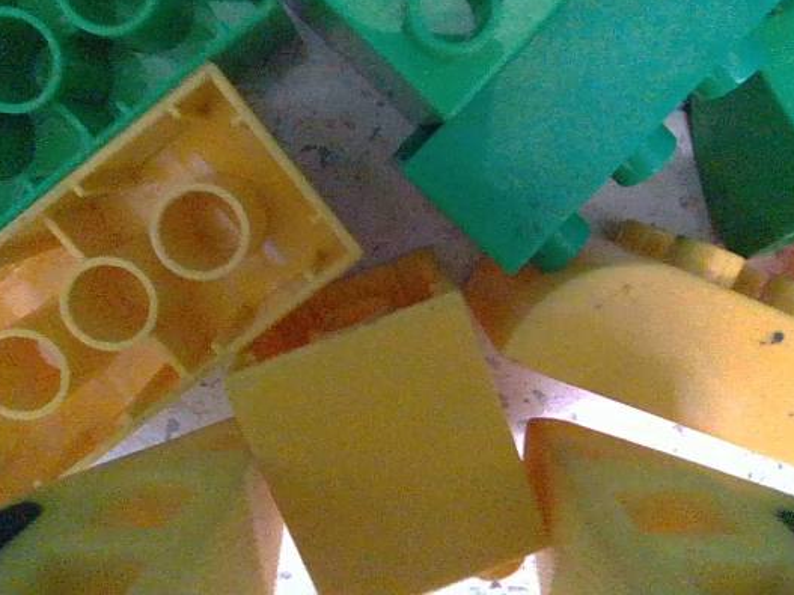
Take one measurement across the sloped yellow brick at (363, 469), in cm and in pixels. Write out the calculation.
Real size ~ 2.9 cm
Endpoints: (277, 501), (505, 417)
Apparent size = sqrt((505 - 277)**2 + (501 - 417)**2) = 243 px
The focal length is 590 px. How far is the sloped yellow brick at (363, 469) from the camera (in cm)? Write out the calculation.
Depth = focal length * real size / apparent size = 590 * 2.9 / 243 = 7.0 cm
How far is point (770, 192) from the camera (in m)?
0.085
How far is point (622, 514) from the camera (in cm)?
6.2
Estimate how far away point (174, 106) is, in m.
0.073
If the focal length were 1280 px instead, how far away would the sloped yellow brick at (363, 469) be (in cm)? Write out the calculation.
Depth = focal length * real size / apparent size = 1280 * 2.9 / 243 = 15.3 cm
